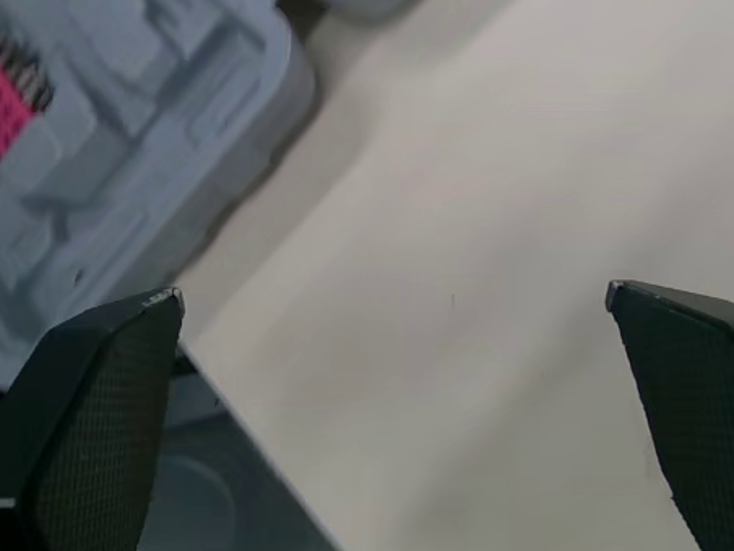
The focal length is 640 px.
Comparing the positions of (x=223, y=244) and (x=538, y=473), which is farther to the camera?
(x=223, y=244)

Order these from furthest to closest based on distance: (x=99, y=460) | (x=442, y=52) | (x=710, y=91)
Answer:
(x=442, y=52), (x=710, y=91), (x=99, y=460)

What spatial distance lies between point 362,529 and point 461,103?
0.318ft

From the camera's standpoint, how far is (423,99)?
0.488ft

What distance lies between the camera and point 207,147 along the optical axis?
0.466 feet

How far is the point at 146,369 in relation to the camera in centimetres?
8.6

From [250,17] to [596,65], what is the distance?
7.9 cm

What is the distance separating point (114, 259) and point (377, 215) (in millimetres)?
63

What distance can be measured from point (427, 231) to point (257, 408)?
58mm

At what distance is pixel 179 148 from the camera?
16.5 centimetres

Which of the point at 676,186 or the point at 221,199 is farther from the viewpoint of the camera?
the point at 221,199

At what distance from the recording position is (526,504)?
129 millimetres

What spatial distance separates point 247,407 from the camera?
153 mm

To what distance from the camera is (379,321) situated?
145 mm

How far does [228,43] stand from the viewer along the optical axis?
0.160 meters

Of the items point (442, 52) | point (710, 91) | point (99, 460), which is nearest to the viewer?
point (99, 460)

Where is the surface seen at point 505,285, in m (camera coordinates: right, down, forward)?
(0.029, 0.002, 0.137)

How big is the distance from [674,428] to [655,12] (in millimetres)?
89

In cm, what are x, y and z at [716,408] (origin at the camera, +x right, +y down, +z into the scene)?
(4.1, 1.6, 7.8)

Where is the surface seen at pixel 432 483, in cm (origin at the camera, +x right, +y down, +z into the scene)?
(1.4, 4.4, 13.7)

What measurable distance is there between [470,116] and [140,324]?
0.091 metres

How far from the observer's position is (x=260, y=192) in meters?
0.161

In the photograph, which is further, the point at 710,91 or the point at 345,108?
the point at 345,108
